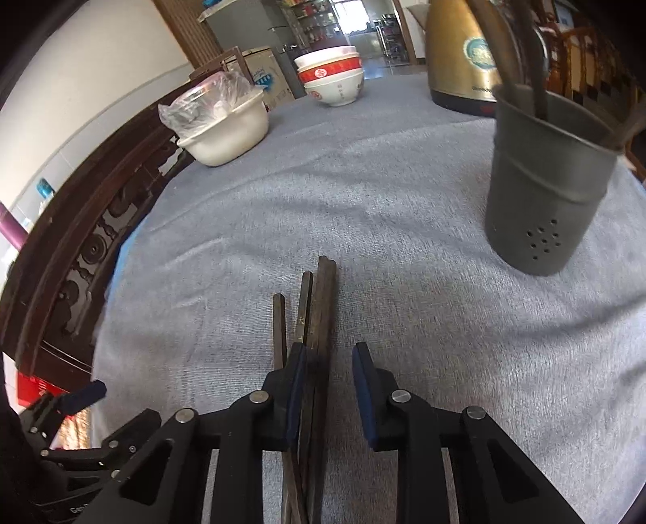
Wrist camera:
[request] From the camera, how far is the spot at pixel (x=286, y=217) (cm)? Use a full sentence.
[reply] From where the picture was taken, the spot at pixel (x=286, y=217) is about 22.0 centimeters away.
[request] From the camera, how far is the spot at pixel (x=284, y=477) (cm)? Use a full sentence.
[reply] From where the picture was taken, the spot at pixel (x=284, y=477) is about 10.1 centimeters away.
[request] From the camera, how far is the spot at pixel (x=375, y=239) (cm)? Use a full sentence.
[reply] From where the picture was taken, the spot at pixel (x=375, y=239) is about 17.4 centimeters away.
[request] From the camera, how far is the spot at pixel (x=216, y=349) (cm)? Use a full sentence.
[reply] From where the picture was taken, the spot at pixel (x=216, y=349) is about 16.8 centimeters away.
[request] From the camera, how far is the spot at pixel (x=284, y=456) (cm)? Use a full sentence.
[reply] From where the picture was taken, the spot at pixel (x=284, y=456) is about 10.7 centimeters away.
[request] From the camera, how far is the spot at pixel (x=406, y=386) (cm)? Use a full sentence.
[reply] From where the picture was taken, the spot at pixel (x=406, y=386) is about 11.6 centimeters away.
